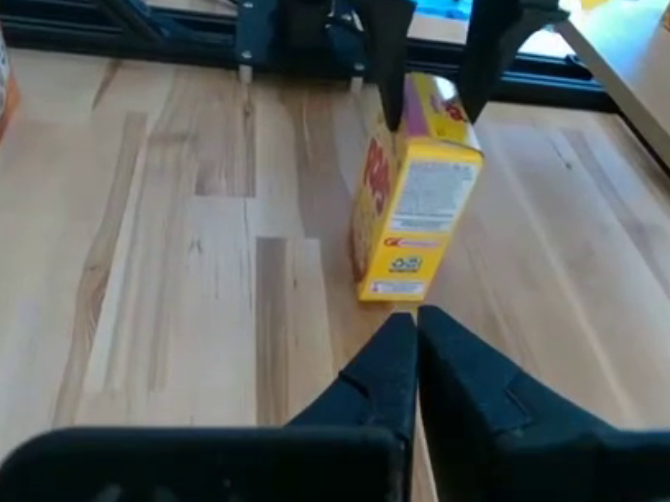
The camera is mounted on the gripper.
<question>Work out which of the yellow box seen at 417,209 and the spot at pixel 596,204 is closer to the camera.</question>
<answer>The yellow box seen at 417,209</answer>
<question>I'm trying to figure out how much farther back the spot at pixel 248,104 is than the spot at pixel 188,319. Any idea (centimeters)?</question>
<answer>16.0 cm</answer>
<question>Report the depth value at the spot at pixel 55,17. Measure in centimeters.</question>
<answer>50.5 cm</answer>
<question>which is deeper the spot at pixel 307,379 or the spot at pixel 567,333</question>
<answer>The spot at pixel 567,333</answer>
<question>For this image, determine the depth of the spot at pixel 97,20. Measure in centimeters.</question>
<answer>50.7 cm</answer>
